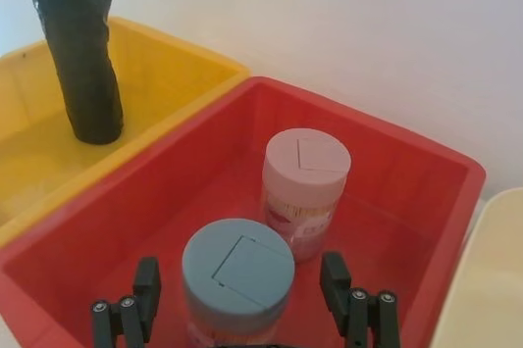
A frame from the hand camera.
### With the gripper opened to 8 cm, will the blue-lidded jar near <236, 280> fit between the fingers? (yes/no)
yes

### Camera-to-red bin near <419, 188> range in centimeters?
26.5

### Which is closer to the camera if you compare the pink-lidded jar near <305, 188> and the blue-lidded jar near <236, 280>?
blue-lidded jar

